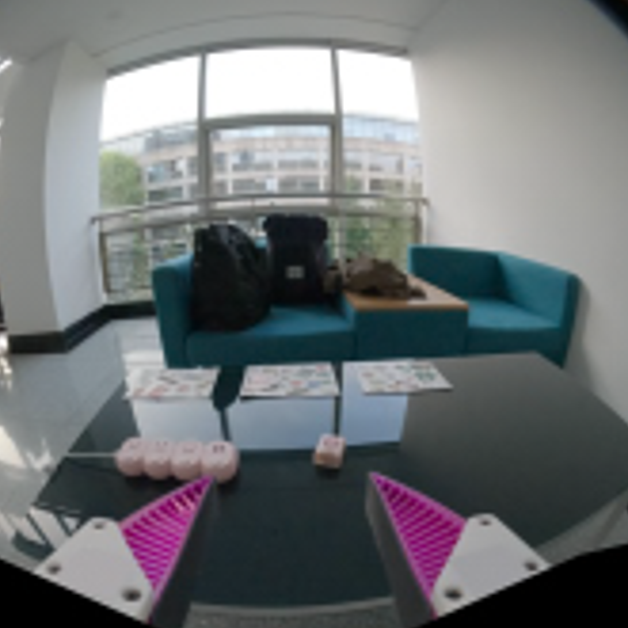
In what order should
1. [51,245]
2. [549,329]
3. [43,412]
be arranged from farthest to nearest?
1. [51,245]
2. [43,412]
3. [549,329]

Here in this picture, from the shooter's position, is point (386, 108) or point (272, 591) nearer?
point (272, 591)

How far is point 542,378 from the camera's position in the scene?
71.9 centimetres

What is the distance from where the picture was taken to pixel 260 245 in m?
1.59

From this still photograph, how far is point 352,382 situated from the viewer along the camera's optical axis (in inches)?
28.64

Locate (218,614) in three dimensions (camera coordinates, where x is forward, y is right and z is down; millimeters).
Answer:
(220, -90, 302)

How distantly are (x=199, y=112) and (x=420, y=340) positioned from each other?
2905 mm

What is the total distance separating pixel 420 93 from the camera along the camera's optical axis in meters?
2.52

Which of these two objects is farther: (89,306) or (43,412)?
(89,306)

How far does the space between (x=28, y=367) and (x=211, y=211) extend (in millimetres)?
2146

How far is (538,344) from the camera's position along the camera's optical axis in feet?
3.96

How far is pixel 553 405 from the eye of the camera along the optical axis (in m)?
0.59

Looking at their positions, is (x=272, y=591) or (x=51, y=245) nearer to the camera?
(x=272, y=591)

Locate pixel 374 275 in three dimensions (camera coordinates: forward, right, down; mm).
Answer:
(1211, 224, -143)

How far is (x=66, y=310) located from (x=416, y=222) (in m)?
3.29

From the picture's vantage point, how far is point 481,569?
2.43 inches

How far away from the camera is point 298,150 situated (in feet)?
9.40

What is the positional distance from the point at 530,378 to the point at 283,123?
2.93m

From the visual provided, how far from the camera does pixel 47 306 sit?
2086 mm

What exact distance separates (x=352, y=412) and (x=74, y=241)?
2.94 m

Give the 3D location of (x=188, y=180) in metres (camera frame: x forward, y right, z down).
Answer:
(2.836, -1.158, -1.300)

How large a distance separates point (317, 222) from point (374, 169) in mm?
1747

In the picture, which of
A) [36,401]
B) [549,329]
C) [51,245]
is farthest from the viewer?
[51,245]
